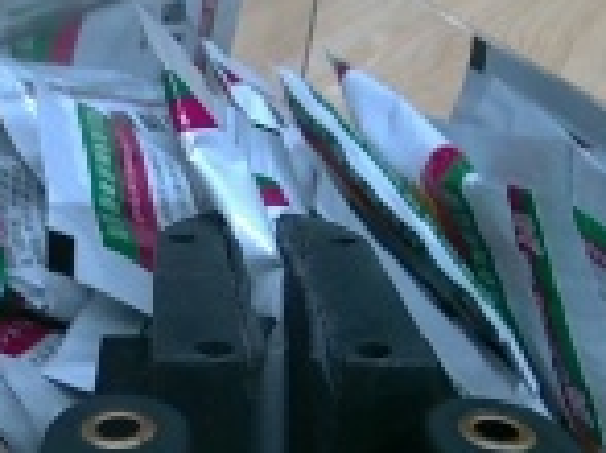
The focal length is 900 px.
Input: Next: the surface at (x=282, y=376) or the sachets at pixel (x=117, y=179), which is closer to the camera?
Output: the surface at (x=282, y=376)
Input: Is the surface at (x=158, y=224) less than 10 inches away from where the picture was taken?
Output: yes
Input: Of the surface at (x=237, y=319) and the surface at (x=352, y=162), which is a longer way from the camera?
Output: the surface at (x=352, y=162)
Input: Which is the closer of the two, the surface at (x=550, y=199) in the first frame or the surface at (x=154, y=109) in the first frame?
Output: the surface at (x=550, y=199) in the first frame
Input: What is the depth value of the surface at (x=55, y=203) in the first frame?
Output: roughly 5.2 inches
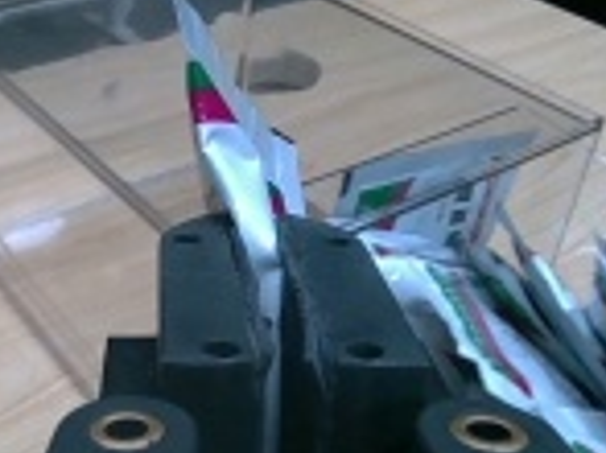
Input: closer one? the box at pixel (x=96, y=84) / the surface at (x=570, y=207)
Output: the surface at (x=570, y=207)
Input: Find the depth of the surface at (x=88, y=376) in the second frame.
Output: roughly 12.5 inches
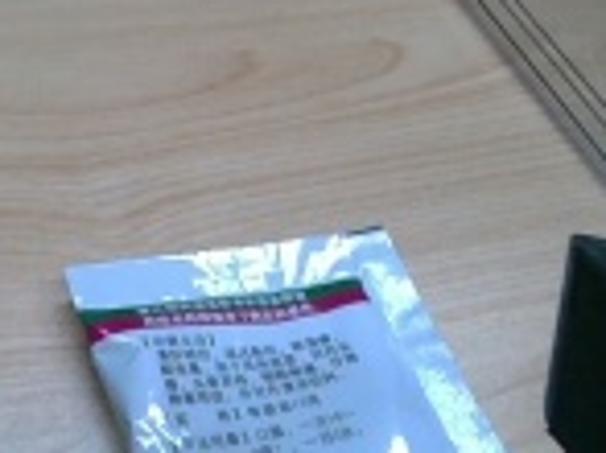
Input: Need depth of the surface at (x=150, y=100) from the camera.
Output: roughly 8.4 inches
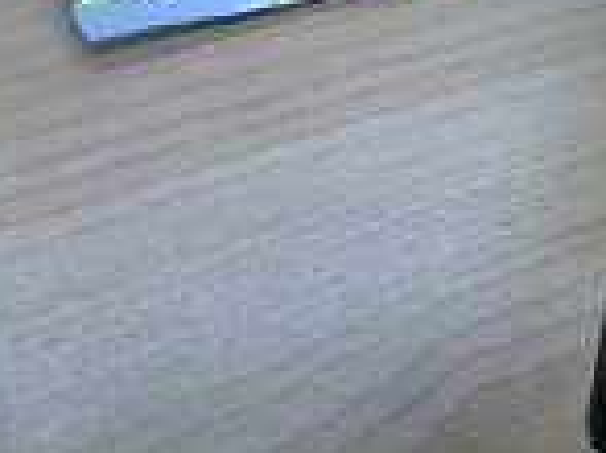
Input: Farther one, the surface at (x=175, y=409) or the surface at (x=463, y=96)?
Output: the surface at (x=463, y=96)
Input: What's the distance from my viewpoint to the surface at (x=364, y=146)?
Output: roughly 5.4 inches
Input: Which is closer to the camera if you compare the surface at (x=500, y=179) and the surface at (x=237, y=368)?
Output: the surface at (x=237, y=368)
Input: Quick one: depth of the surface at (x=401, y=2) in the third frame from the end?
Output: roughly 26.6 inches
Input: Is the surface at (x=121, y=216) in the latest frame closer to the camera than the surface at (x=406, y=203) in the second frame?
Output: yes
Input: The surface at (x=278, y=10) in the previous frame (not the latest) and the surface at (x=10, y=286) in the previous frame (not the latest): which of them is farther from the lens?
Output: the surface at (x=278, y=10) in the previous frame (not the latest)
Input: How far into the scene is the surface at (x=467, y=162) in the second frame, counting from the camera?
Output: roughly 11.9 inches
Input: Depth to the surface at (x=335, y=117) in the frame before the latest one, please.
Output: roughly 8.8 inches
